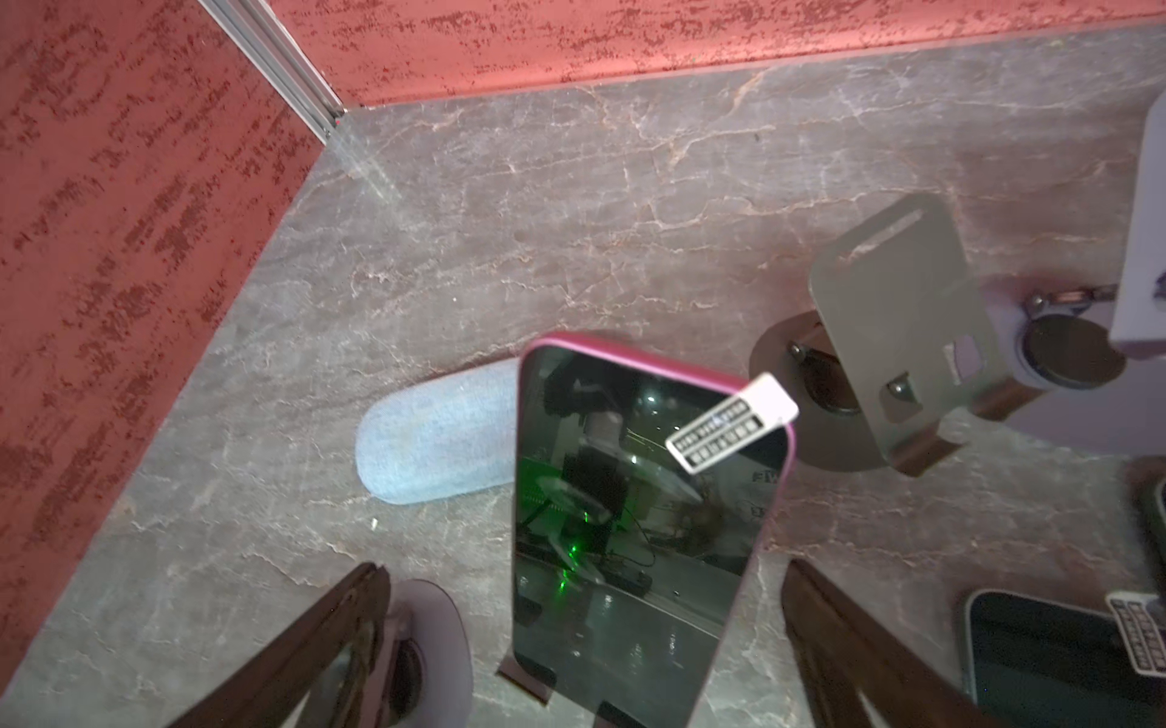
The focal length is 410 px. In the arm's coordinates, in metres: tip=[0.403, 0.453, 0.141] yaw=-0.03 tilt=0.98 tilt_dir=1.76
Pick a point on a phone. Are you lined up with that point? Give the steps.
Phone: at (636, 523)
Going straight down, the gripper lands at: (611, 585)
Gap right in the image ≈ 0.013 m
Gap up in the image ≈ 0.014 m
Image right, in the arm's axes = (cos(yaw), sin(yaw)) = (cos(-0.03), sin(-0.03)) = (1.000, -0.030)
Image up, in the arm's axes = (-sin(yaw), cos(yaw)) = (0.030, 1.000)
Move = gap right · image right + gap up · image up = 0.013 · (1.000, -0.030) + 0.014 · (0.030, 1.000) = (0.013, 0.014) m
Goal = tip + move = (0.403, 0.453) + (0.013, 0.014) = (0.416, 0.467) m
Length of the move = √(0.013² + 0.014²) = 0.019 m
Lined up (within 0.02 m)? 0.019 < 0.02, so yes
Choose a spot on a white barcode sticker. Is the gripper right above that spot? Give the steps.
White barcode sticker: at (732, 422)
Going straight down, the gripper lands at: (611, 585)
Gap right in the image ≈ 0.040 m
Gap up in the image ≈ 0.031 m
Image right, in the arm's axes = (cos(yaw), sin(yaw)) = (cos(-0.03), sin(-0.03)) = (1.000, -0.030)
Image up, in the arm's axes = (-sin(yaw), cos(yaw)) = (0.030, 1.000)
Move = gap right · image right + gap up · image up = 0.040 · (1.000, -0.030) + 0.031 · (0.030, 1.000) = (0.041, 0.030) m
Goal = tip + move = (0.403, 0.453) + (0.041, 0.030) = (0.444, 0.483) m
Length of the move = √(0.041² + 0.030²) = 0.051 m
Lined up (within 0.02 m)? 0.051 ≥ 0.02, so no
